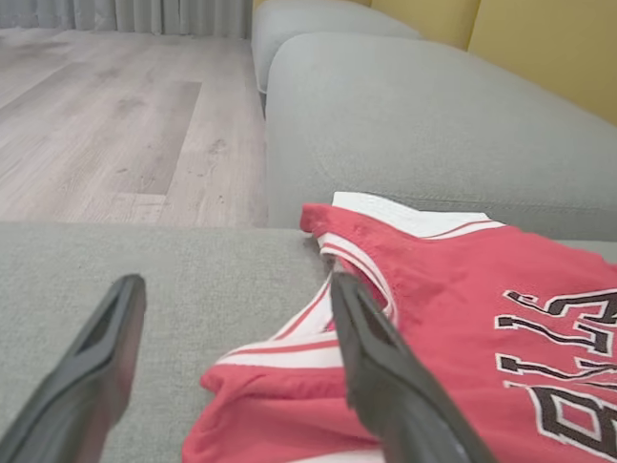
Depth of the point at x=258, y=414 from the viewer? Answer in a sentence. In this image, the depth of the point at x=258, y=414 is roughly 18.0 cm.
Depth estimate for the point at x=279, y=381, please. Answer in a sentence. From the viewpoint of this photo, the point at x=279, y=381 is 18.6 cm away.
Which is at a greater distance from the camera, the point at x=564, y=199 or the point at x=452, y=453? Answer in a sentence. Between the point at x=564, y=199 and the point at x=452, y=453, the more distant from the lens is the point at x=564, y=199.
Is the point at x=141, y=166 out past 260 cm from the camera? nope
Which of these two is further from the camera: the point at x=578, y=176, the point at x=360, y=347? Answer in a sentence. Of the two, the point at x=578, y=176 and the point at x=360, y=347, the farther is the point at x=578, y=176.
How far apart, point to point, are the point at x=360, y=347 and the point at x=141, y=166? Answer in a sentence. As the crow flies, the point at x=360, y=347 to the point at x=141, y=166 is 133.5 cm.
